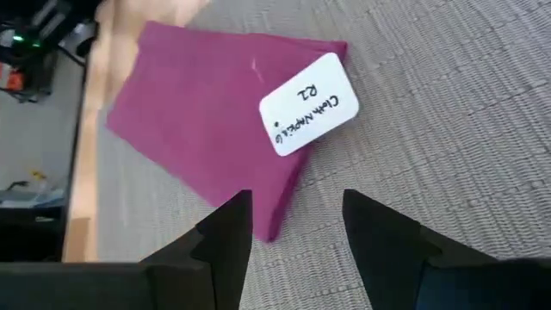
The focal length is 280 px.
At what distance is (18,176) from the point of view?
208.9 centimetres

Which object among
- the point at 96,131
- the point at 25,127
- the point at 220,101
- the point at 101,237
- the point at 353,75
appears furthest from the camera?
the point at 25,127

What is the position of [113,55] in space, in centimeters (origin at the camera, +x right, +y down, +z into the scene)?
(-18.8, -11.8, 32.5)

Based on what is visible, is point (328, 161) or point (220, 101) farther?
point (220, 101)

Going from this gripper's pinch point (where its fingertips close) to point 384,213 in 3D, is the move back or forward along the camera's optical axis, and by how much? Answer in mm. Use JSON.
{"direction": "back", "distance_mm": 27}

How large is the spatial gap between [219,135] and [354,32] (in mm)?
105

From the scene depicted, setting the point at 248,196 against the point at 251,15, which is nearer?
the point at 248,196

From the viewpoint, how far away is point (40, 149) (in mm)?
2194

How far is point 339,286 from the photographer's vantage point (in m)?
0.133

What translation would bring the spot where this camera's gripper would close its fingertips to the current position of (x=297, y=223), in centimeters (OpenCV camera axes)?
(0.2, 1.8, 4.3)

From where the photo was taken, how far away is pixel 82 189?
0.306m

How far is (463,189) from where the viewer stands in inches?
4.44

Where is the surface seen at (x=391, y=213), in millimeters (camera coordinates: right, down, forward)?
(35, 17, 83)

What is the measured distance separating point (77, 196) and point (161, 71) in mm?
179

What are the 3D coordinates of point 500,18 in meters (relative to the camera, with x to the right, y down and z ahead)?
(0.096, -0.058, 0.117)

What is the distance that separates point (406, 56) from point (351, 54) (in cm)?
2.9

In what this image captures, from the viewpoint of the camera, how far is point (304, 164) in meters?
0.156

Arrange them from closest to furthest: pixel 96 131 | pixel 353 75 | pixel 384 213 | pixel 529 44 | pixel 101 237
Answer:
pixel 384 213 < pixel 529 44 < pixel 353 75 < pixel 101 237 < pixel 96 131

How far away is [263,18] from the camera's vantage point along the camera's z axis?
19.6 centimetres

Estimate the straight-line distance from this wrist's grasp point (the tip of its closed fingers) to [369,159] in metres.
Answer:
0.049

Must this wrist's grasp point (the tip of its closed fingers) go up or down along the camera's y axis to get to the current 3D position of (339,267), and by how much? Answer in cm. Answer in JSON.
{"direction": "down", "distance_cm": 3.6}

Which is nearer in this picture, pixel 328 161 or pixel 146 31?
pixel 328 161

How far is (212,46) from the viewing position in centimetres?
21.8

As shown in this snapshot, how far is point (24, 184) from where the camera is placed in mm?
1955

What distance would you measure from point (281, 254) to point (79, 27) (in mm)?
458

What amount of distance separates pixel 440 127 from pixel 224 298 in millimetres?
111

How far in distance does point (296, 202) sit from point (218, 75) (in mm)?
113
